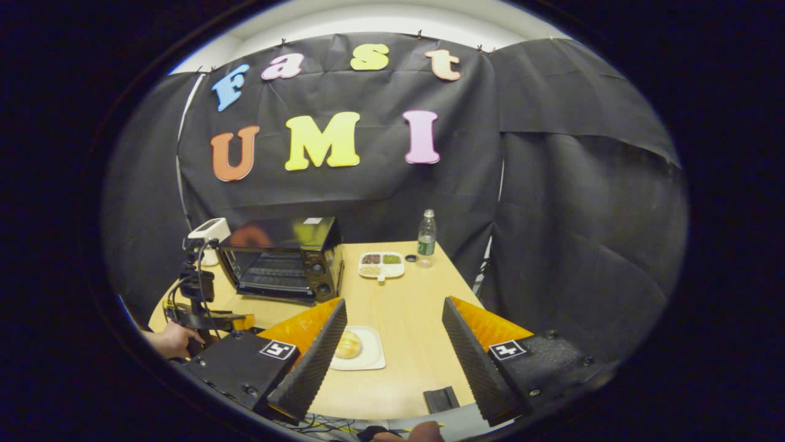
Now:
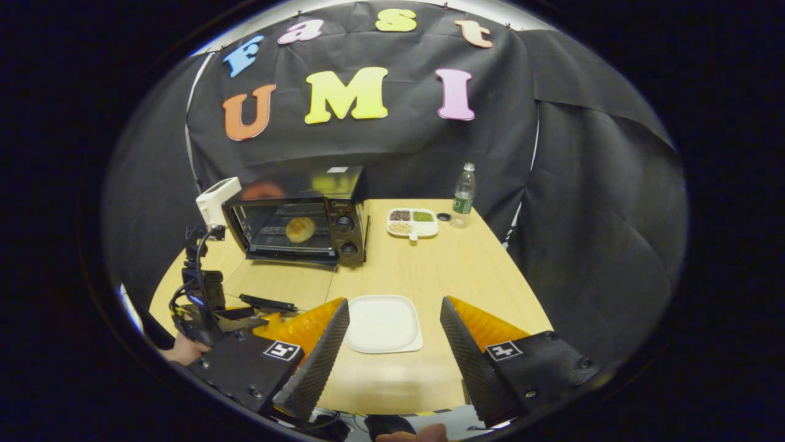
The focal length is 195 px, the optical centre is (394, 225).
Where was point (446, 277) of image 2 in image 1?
[411, 312]
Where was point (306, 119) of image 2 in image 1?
[287, 165]
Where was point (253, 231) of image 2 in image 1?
[242, 270]
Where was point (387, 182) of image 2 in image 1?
[360, 225]
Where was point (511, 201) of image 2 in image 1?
[481, 236]
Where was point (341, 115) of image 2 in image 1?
[317, 163]
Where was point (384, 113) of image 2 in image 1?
[356, 161]
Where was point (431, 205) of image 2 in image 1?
[400, 248]
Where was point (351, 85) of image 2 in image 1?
[327, 131]
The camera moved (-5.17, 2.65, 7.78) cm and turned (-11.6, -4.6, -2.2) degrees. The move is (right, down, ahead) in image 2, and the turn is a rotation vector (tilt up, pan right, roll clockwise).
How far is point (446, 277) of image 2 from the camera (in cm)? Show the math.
In image 1: (411, 312)
Lens distortion: too large to triangulate
Estimated depth ≈ 43.8 cm
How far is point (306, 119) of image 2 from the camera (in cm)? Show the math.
In image 1: (287, 165)
Lens distortion: too large to triangulate
Estimated depth ≈ 66.3 cm
